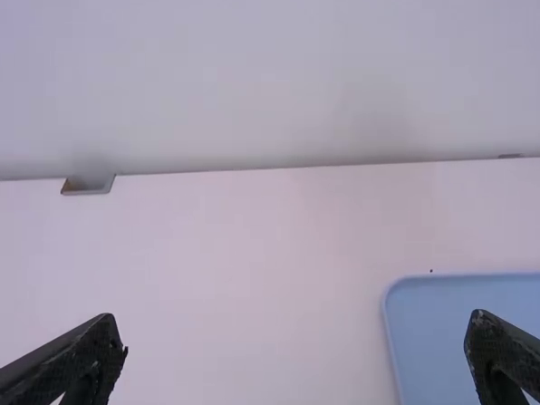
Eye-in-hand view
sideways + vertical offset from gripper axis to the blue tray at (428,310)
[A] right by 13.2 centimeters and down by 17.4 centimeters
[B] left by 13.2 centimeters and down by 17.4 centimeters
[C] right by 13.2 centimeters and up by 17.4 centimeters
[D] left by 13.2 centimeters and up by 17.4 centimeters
A
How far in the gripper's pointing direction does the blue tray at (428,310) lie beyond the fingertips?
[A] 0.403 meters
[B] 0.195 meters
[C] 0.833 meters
B
